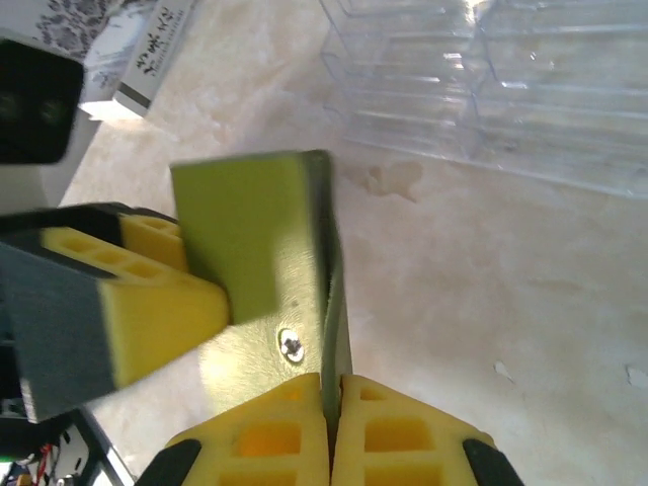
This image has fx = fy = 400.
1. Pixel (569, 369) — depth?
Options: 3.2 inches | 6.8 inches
6.8 inches
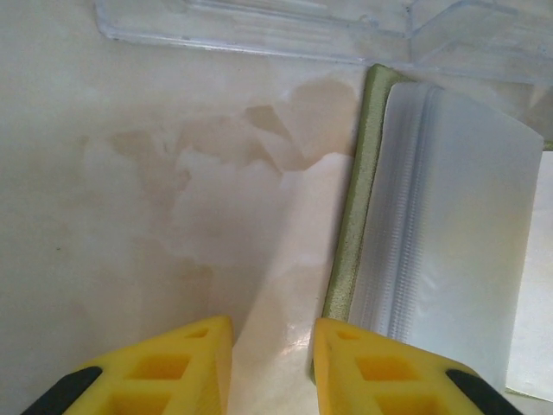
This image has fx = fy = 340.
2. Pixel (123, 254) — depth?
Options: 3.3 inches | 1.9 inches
3.3 inches
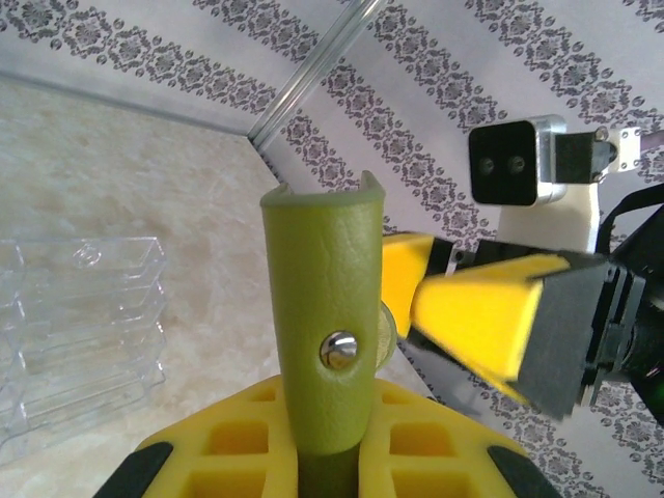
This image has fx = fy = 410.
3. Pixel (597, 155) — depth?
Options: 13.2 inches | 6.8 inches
6.8 inches
